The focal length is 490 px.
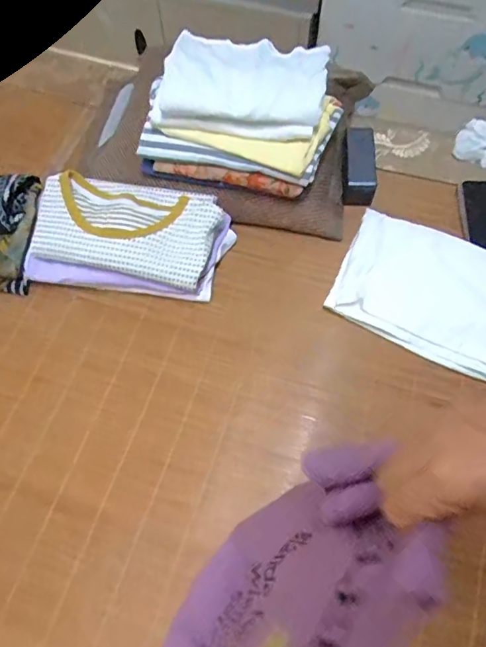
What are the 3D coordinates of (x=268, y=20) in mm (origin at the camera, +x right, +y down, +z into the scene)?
(68, -808, 1296)

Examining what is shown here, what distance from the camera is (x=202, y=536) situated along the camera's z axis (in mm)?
631

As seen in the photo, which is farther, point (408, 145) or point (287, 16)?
point (287, 16)

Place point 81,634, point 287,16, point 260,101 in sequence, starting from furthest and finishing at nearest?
1. point 287,16
2. point 260,101
3. point 81,634

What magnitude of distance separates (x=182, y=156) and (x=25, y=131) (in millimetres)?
390

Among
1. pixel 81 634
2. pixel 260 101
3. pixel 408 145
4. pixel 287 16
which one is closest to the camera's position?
pixel 81 634

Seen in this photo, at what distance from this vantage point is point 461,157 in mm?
846

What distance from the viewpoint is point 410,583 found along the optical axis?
23.78 inches

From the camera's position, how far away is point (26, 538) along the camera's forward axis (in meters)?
0.637

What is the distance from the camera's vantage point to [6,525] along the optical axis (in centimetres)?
64.1

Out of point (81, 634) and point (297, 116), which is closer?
point (81, 634)

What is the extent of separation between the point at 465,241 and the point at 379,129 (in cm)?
26.6

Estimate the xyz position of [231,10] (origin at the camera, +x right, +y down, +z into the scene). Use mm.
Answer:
(-31, -843, 1310)

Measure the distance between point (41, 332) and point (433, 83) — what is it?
1.079 metres

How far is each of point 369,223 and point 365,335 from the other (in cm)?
19.0

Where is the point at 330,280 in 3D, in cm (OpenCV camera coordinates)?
(13.5, -6.6, 75.6)

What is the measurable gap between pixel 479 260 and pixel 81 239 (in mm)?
604

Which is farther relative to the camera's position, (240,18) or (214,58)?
(240,18)

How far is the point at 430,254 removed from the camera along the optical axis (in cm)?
73.7

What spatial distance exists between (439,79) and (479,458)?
118.1 cm

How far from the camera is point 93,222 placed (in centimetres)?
74.1

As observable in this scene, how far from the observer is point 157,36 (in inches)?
53.83

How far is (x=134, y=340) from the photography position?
29.17 inches
